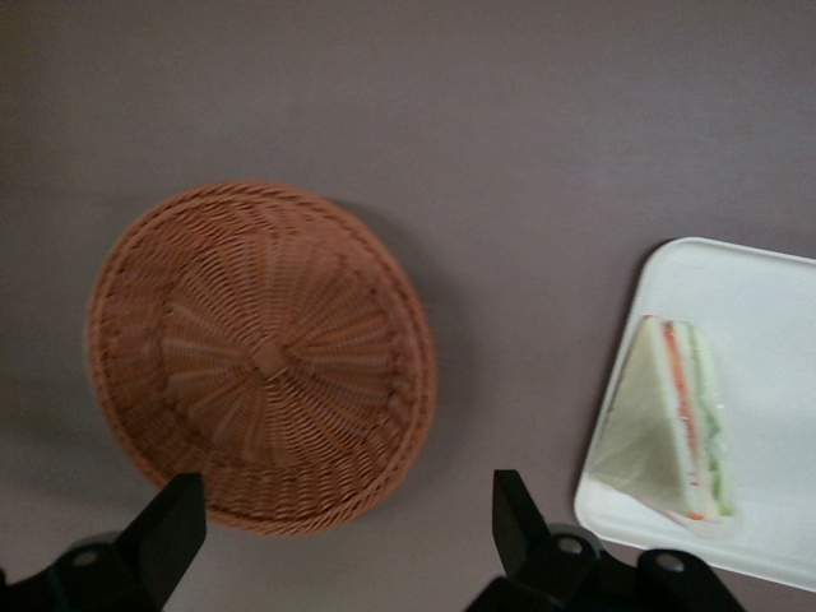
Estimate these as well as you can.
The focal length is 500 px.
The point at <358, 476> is 0.04 m above the tabletop.
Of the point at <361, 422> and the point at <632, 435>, the point at <632, 435> is higher.
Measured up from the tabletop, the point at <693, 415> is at 0.07 m.
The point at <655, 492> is 0.09 m above the tabletop.
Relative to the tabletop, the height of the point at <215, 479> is 0.03 m.
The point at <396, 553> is 0.00 m above the tabletop.
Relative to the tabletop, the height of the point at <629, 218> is 0.00 m.
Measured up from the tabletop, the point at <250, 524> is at 0.06 m.
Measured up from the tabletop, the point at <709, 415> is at 0.06 m.
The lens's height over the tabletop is 0.41 m.
